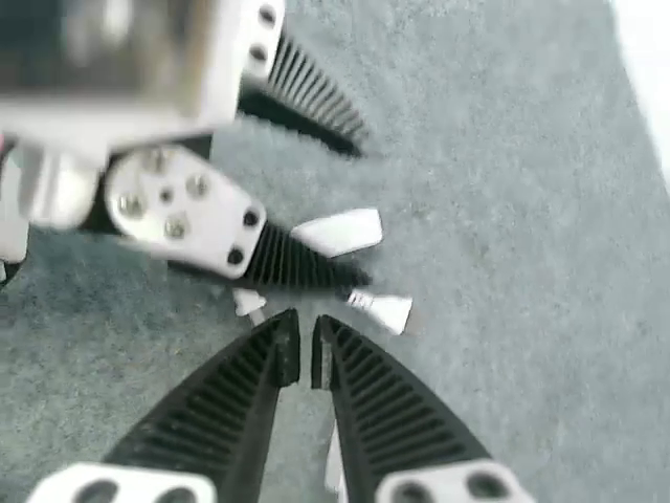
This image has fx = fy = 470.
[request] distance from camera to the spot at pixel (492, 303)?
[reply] Approx. 0.332 m.
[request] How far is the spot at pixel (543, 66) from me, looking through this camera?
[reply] Approx. 0.389 m.
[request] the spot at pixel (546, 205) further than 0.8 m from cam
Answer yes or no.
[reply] No.
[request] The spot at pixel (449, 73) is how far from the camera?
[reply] Approx. 0.354 m.
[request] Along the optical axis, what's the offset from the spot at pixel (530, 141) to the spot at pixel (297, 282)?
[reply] Approx. -0.220 m.
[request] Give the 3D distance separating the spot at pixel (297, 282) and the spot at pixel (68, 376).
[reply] Approx. 0.163 m.
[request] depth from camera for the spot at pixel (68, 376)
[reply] Approx. 0.240 m.
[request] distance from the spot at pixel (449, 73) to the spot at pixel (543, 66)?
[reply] Approx. 0.094 m.
